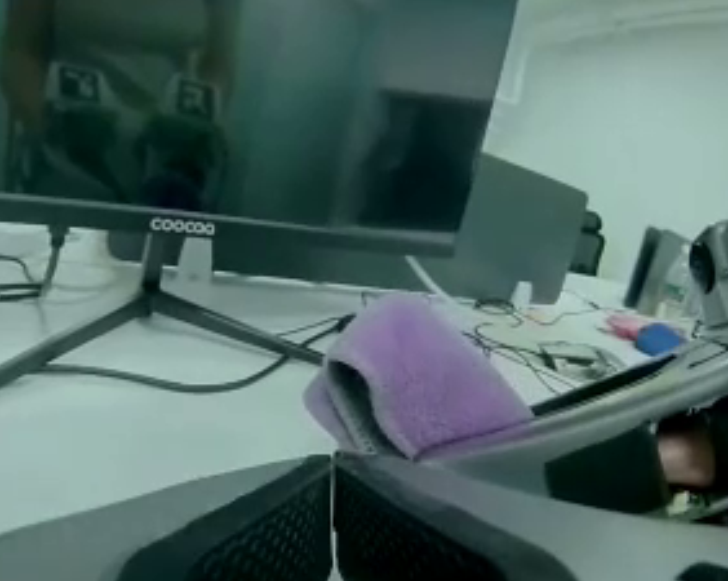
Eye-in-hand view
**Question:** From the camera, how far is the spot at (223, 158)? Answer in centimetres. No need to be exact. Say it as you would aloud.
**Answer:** Twenty-four centimetres.

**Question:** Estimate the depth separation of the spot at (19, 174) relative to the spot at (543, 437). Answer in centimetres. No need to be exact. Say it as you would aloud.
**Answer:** Seven centimetres.

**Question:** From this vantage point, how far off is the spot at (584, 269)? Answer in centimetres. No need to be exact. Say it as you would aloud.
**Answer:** Two hundred eighty-three centimetres.

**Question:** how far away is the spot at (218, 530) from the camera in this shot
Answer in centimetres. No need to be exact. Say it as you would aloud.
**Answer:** Seven centimetres.

